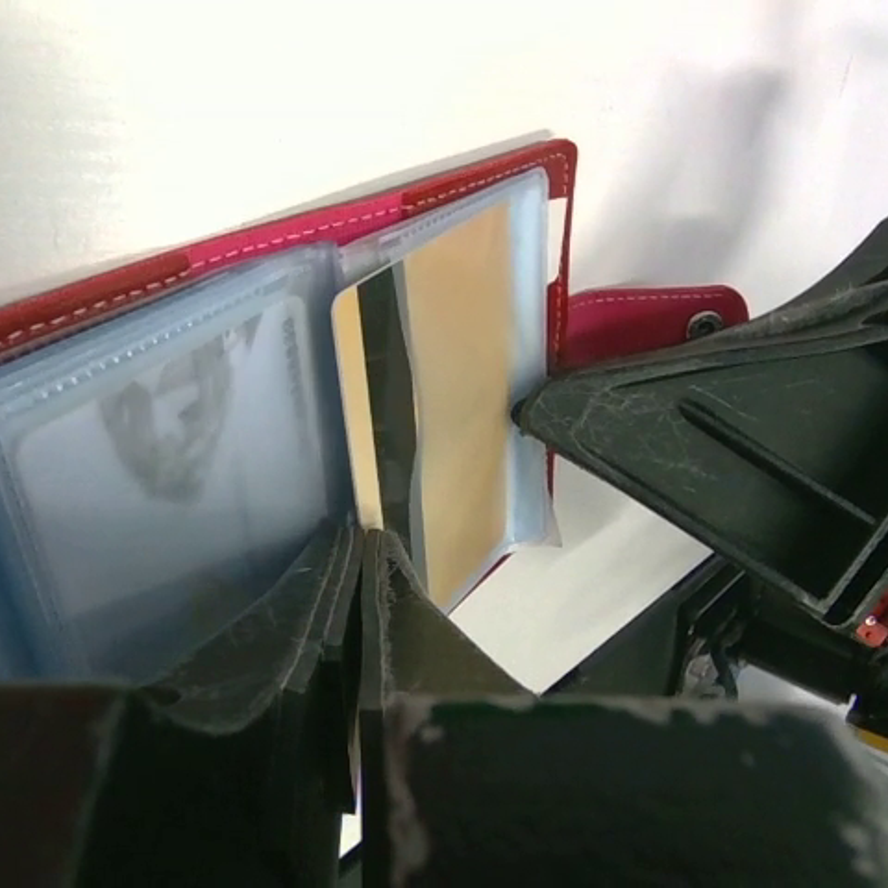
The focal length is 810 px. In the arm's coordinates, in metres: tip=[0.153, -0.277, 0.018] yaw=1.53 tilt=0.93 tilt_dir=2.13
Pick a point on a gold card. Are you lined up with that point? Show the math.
Gold card: pixel (463, 398)
Going straight down, the gripper lands at: (317, 520)
Error right in the picture ≈ 0.035 m
Error up in the picture ≈ 0.017 m
Picture right, in the arm's axes = (cos(yaw), sin(yaw)) = (cos(1.53), sin(1.53)) = (0.041, 0.999)
Picture up, in the arm's axes = (-sin(yaw), cos(yaw)) = (-0.999, 0.041)
Move = error right · picture right + error up · picture up = 0.035 · (0.041, 0.999) + 0.017 · (-0.999, 0.041) = (-0.016, 0.036) m
Target = tip + move = (0.153, -0.277) + (-0.016, 0.036) = (0.137, -0.241) m
Distance to move = √((-0.016)² + 0.036²) = 0.039 m
Lined up (within 0.02 m)? 0.039 ≥ 0.02, so no
